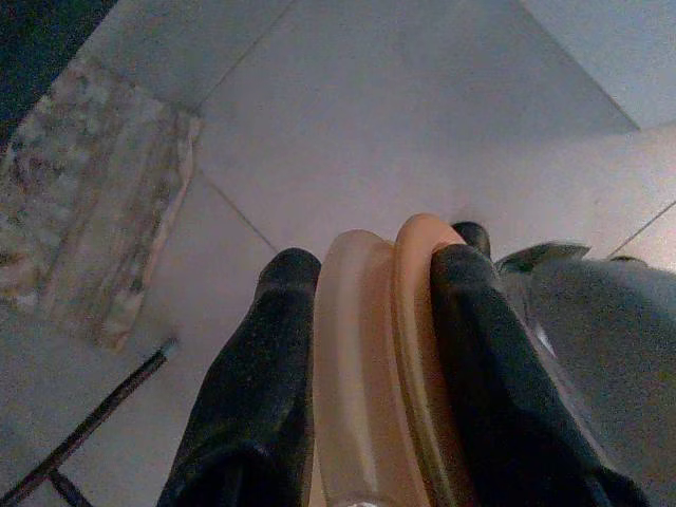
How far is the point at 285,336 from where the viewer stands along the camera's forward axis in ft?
0.21

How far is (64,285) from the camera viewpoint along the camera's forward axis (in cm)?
70.8

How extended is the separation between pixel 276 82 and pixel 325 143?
116 mm

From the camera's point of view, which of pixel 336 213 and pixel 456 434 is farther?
pixel 336 213

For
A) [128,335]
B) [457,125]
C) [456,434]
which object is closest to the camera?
[456,434]

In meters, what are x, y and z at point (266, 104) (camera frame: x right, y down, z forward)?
(-0.116, -0.224, 0.646)

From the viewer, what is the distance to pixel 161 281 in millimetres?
704

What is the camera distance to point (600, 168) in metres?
0.61

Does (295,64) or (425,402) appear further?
(295,64)

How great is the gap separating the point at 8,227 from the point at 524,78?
83.4 centimetres

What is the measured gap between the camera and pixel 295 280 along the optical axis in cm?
7.9

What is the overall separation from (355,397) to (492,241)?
620mm

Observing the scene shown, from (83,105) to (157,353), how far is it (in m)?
0.41

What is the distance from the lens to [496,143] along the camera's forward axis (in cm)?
61.7

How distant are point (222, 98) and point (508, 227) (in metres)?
0.47

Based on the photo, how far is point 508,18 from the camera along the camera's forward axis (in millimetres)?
588

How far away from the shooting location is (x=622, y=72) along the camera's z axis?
525 millimetres

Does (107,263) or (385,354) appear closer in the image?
(385,354)

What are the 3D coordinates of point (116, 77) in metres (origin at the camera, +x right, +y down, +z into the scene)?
(-0.348, -0.268, 0.649)

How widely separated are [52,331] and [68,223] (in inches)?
7.57

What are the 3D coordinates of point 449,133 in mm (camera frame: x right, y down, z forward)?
(154, -173, 622)

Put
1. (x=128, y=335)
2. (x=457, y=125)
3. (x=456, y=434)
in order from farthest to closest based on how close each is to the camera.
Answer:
(x=128, y=335) → (x=457, y=125) → (x=456, y=434)

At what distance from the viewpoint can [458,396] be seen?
0.06 metres
